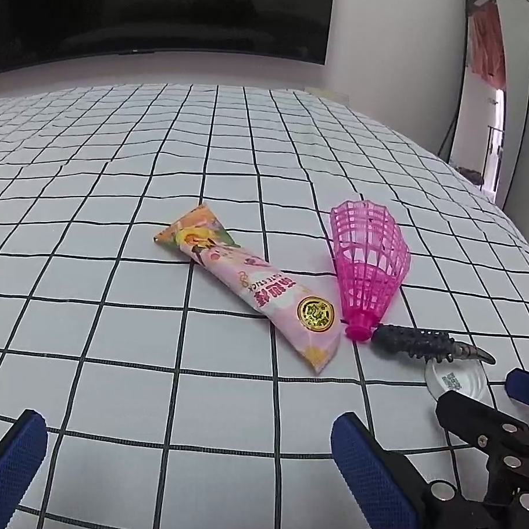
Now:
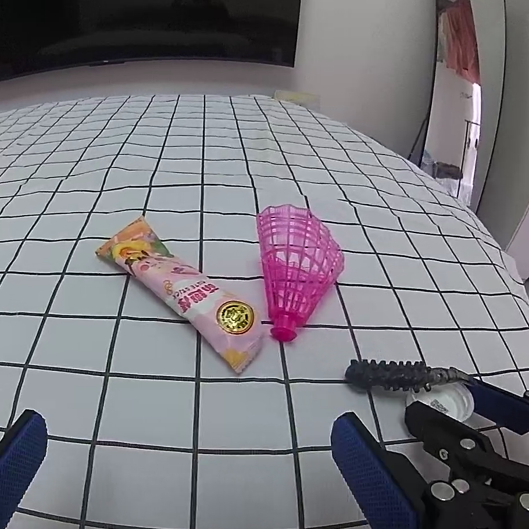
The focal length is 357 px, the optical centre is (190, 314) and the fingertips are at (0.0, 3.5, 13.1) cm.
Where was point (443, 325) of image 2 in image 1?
[496, 331]
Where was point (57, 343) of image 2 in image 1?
[115, 334]
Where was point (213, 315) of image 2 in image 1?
[293, 311]
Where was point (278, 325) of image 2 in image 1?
[354, 324]
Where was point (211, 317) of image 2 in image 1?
[291, 312]
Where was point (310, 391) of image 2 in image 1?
[386, 393]
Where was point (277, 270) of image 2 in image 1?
[355, 268]
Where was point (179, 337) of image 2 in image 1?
[254, 333]
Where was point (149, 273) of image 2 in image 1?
[221, 263]
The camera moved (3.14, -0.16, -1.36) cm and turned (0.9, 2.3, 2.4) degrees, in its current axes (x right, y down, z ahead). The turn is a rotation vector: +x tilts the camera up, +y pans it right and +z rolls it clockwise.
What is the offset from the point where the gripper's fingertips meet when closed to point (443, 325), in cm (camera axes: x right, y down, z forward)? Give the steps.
Same point in image 1: (496, 331)
Lens distortion: too large to triangulate
Depth by eye ≈ 20.5 cm
Right of the camera ≈ 17.8 cm
Down from the camera ≈ 0.8 cm
Offset = (right, down, depth) − fingertips = (17.8, 0.8, 20.5) − (0.0, 3.5, 13.1) = (17.8, -2.7, 7.4) cm
Between the fingers? no
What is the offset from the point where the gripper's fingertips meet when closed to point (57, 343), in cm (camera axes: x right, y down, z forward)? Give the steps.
Same point in image 1: (115, 334)
Lens distortion: too large to triangulate
Depth by eye ≈ 19.3 cm
Right of the camera ≈ -7.6 cm
Down from the camera ≈ 1.7 cm
Offset = (right, down, depth) − fingertips = (-7.6, 1.7, 19.3) − (0.0, 3.5, 13.1) = (-7.6, -1.8, 6.2) cm
Between the fingers? no
